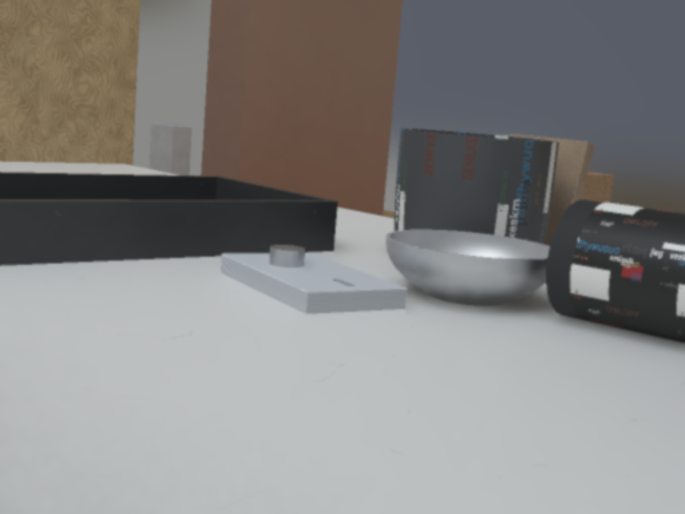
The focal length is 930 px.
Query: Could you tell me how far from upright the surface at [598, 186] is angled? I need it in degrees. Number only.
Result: 0
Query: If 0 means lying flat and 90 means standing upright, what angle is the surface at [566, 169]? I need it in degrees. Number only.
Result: 77
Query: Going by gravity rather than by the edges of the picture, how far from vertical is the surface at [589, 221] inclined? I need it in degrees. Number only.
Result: 47
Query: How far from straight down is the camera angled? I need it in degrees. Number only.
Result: 81
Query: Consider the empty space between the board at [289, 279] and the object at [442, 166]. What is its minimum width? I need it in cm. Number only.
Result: 8
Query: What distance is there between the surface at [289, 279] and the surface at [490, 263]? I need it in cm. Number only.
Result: 11
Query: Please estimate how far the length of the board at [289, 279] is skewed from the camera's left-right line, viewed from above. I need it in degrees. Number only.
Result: 59
